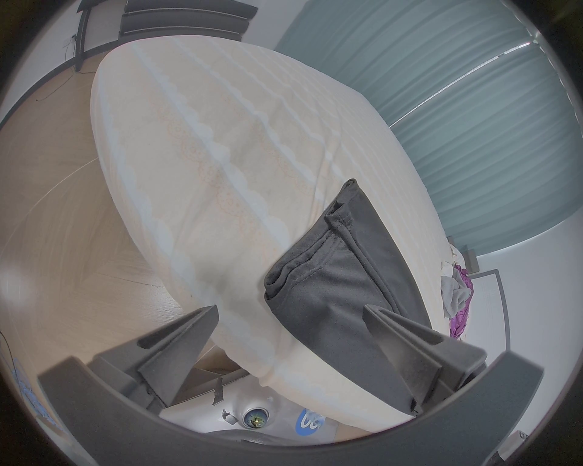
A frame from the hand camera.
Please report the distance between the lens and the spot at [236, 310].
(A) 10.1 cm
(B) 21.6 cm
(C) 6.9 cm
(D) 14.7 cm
A
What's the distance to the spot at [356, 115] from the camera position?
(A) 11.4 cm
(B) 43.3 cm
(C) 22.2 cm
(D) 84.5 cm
B
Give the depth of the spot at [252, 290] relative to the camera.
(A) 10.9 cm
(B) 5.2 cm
A
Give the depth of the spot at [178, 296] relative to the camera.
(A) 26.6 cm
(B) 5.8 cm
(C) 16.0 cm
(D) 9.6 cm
D
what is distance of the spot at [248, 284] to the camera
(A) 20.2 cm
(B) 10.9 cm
B
